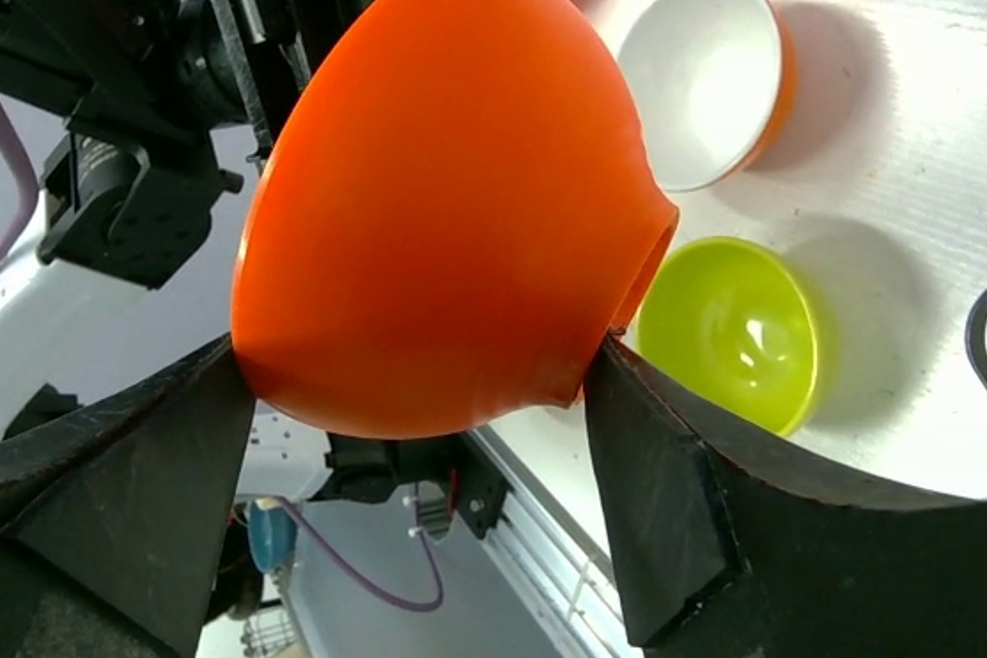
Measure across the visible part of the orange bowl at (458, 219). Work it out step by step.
Physical size ≈ 8.9 cm
Edge pixels: (344, 433), (574, 7)
Size in the image = √((574 − 344)² + (433 − 7)²) = 484 px
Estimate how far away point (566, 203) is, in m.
0.119
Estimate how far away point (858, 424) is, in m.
0.351
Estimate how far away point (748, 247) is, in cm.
34.6
